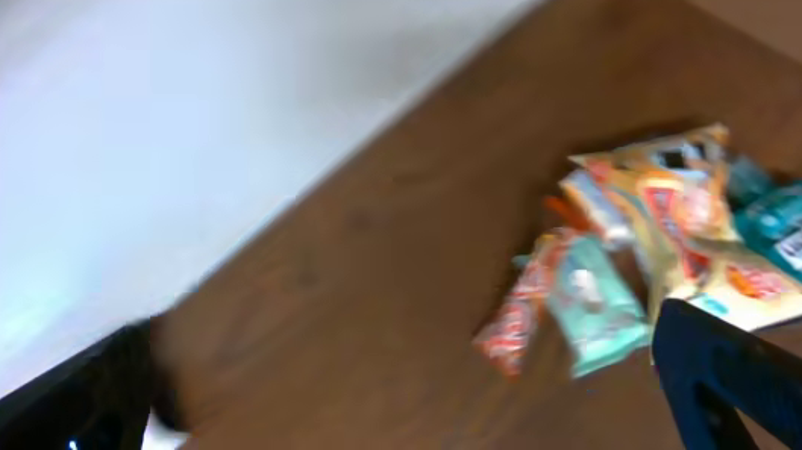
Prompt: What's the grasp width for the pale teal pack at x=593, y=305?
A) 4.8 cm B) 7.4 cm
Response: B)

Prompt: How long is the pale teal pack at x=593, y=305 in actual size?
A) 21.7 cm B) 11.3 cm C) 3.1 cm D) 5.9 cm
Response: B)

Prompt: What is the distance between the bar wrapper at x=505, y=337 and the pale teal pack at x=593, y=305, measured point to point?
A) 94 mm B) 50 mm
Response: A)

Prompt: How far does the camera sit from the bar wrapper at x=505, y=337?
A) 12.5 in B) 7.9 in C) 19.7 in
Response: C)

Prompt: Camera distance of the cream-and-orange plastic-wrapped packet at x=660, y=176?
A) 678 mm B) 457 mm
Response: B)

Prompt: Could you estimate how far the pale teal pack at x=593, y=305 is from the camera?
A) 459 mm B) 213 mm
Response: A)

